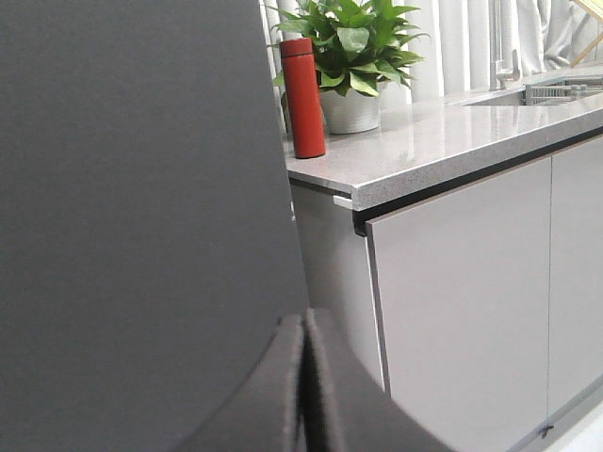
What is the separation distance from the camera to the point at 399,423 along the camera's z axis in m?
0.069

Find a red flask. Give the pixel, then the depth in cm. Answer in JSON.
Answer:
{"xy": [302, 98], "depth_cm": 95.9}

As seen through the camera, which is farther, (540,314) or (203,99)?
(540,314)

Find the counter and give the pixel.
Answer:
(443,141)

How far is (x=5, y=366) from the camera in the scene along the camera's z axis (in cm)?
43.9

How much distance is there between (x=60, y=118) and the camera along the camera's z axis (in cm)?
43.1

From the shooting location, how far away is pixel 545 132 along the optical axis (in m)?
0.925

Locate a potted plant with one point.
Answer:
(350, 56)

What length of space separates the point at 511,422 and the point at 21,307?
3.589 feet

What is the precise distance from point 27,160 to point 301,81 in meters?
0.625

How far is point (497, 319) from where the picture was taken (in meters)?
1.001

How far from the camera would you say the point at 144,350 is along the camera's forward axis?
0.509 metres

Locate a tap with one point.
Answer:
[514,68]

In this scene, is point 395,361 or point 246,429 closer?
point 246,429

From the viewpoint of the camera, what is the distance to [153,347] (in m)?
0.513

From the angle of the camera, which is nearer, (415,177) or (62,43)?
(62,43)

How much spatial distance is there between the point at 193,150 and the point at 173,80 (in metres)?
0.075

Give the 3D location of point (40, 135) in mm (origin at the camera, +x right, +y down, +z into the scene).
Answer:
(-241, -74, 424)

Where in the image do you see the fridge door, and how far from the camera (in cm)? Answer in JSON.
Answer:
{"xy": [141, 207], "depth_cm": 48.9}

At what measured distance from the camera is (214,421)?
2.79 inches

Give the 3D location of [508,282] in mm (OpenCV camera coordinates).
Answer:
(435, 143, 994)
